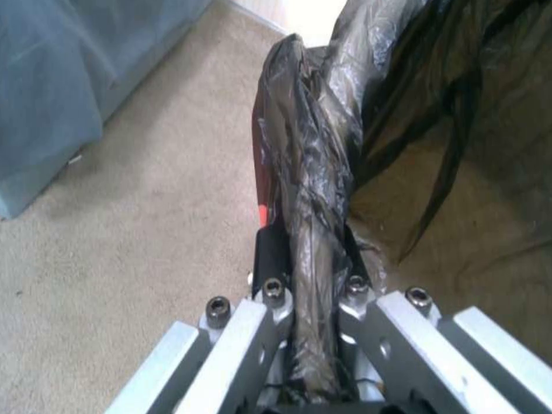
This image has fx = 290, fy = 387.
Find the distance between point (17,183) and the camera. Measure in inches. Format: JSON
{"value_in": 15.7}
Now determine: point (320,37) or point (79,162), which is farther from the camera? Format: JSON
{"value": "point (320,37)"}
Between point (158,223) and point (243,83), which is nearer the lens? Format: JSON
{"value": "point (158,223)"}
